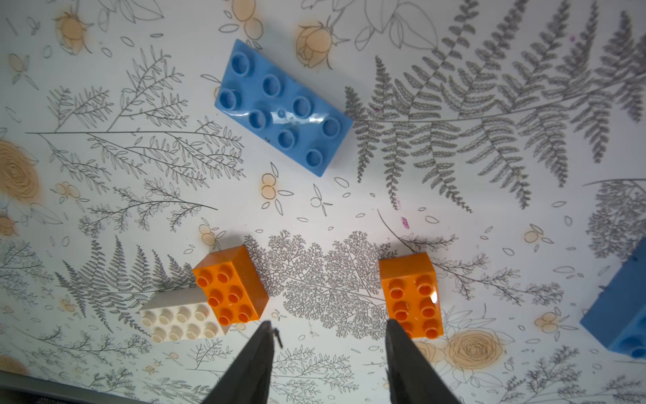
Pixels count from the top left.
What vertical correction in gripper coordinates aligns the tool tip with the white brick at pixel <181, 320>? 59 millimeters down
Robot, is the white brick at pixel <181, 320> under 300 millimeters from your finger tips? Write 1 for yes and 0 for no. 1
